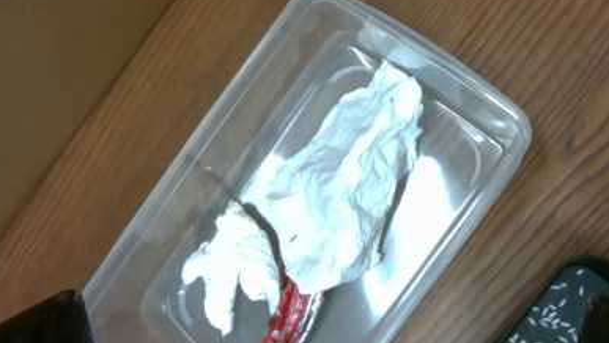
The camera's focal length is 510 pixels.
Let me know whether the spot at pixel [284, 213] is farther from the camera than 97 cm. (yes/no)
No.

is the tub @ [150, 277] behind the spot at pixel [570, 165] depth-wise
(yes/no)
Yes.

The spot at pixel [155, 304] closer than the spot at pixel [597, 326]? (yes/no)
No.

